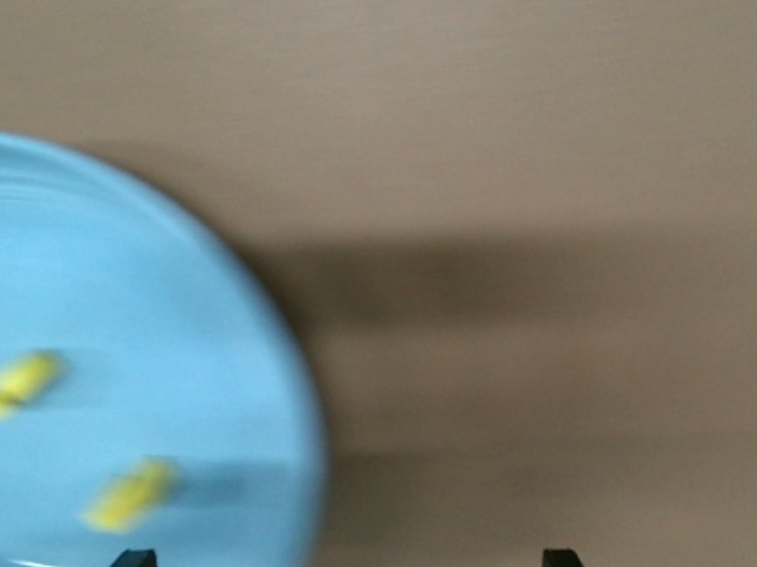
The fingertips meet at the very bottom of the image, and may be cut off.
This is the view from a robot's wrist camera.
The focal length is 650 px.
Prompt: how should u move the fingers to reach the blue plate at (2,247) (side, height, depth)
Response: 112 mm to the left; 81 mm up; 45 mm forward.

